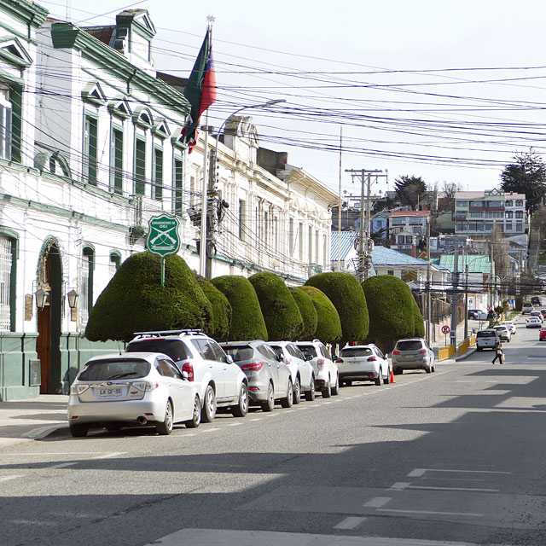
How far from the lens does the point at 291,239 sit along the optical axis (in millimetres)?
56156

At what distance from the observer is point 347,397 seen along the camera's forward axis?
30.0 metres

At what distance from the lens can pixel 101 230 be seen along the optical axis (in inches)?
1225

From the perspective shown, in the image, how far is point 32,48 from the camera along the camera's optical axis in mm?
27203

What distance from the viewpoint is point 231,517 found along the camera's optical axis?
8.83 meters

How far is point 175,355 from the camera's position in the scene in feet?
63.8

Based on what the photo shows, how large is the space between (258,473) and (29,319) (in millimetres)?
16545

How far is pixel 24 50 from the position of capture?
26.4 meters

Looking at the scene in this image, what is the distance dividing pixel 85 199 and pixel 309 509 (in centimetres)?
2185

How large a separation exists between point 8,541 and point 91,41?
2351 cm

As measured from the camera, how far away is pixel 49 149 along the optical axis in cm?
2791

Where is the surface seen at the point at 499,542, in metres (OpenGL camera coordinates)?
(1.75, -2.08, -7.89)

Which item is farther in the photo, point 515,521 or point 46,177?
point 46,177

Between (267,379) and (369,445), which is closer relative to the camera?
(369,445)

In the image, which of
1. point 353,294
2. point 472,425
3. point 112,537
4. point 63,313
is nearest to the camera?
point 112,537

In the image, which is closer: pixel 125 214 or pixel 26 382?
pixel 26 382

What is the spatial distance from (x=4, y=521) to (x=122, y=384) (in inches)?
332

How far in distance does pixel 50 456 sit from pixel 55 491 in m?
3.80

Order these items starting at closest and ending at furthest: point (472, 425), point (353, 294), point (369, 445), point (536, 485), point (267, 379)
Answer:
1. point (536, 485)
2. point (369, 445)
3. point (472, 425)
4. point (267, 379)
5. point (353, 294)

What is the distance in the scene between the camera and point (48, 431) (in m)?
17.7

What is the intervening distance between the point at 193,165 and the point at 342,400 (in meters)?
15.5

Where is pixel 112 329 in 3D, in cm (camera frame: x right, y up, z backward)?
(-387, -137, -2458)

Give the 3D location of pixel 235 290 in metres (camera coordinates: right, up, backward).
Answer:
(-1.18, -0.54, -31.69)
